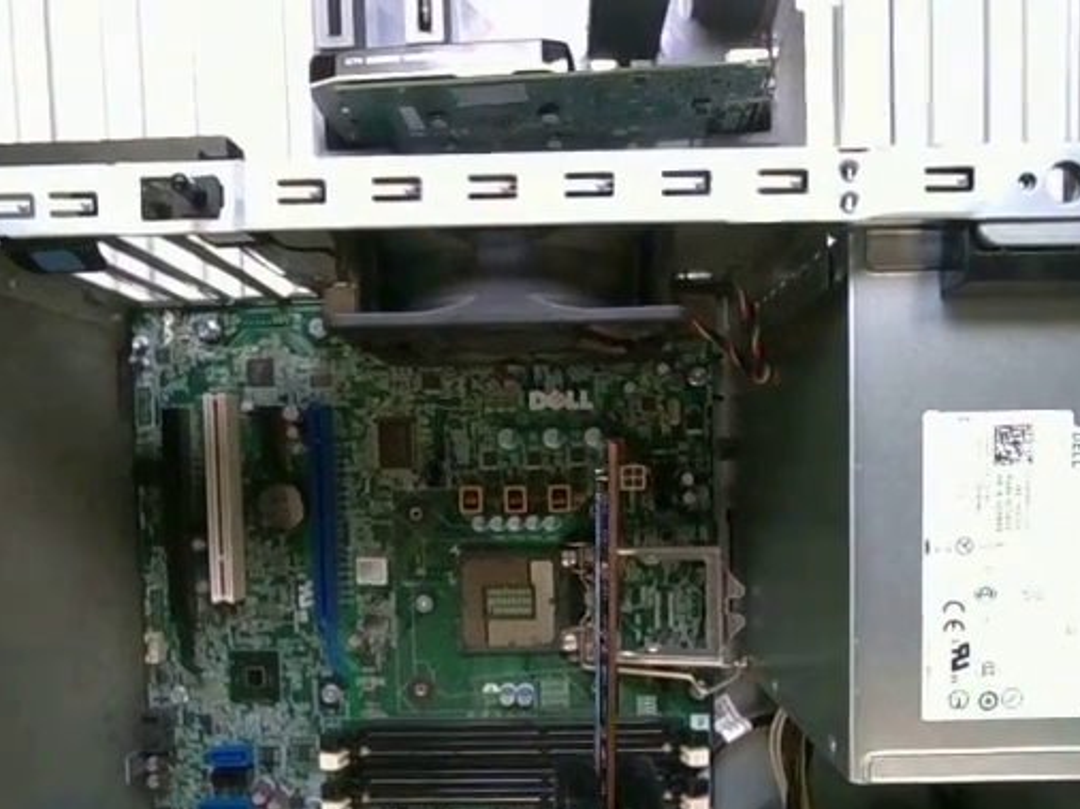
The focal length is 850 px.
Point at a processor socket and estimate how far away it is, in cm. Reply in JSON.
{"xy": [504, 605], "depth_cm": 35.8}
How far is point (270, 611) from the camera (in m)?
0.359
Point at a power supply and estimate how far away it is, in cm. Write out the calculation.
Position in the image: (1002, 564)
Edges: (939, 780), (985, 281)
Apparent size = sqrt((985 - 939)^2 + (780 - 281)^2) = 501 px
Physical size ≈ 12.5 cm
Depth = focal length * physical size / apparent size = 850 * 12.5 / 501 = 21.2 cm
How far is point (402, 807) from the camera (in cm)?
36.3
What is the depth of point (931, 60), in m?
0.350
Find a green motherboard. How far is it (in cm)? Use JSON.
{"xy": [395, 457], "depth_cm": 35.4}
